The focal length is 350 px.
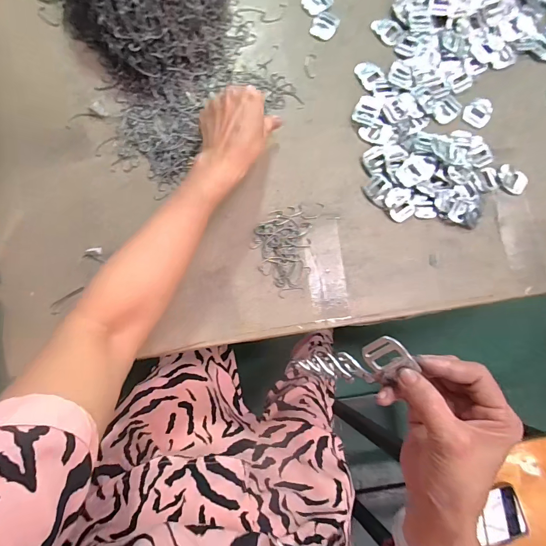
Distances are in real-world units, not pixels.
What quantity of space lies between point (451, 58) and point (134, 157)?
43.2 centimetres

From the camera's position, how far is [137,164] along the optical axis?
439 millimetres

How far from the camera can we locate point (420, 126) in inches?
19.54

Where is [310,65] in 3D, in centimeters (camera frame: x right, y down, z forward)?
(4.4, -27.1, 49.3)

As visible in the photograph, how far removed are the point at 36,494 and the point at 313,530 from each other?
347mm

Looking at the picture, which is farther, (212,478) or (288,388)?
(288,388)

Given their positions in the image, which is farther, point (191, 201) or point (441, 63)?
point (441, 63)

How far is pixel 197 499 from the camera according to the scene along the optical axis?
34.2 cm

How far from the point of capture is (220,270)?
17.00 inches

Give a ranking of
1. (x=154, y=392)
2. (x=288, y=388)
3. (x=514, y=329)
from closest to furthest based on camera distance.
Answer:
(x=154, y=392)
(x=288, y=388)
(x=514, y=329)

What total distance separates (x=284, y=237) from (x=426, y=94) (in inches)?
10.35

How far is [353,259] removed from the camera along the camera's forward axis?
455mm

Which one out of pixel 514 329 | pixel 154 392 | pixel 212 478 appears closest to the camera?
pixel 212 478

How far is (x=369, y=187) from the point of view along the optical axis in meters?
0.47

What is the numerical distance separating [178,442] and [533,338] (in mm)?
1415

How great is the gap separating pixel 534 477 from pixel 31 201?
2.826 feet

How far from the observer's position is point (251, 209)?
446 mm

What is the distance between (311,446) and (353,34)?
1.982 ft

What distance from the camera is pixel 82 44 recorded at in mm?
456

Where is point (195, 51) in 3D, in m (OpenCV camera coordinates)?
(-0.102, -0.277, 0.456)

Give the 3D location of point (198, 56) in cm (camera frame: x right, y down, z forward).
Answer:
(-9.9, -27.3, 45.9)

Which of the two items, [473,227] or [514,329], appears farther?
[514,329]

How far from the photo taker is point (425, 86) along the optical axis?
49.6 cm
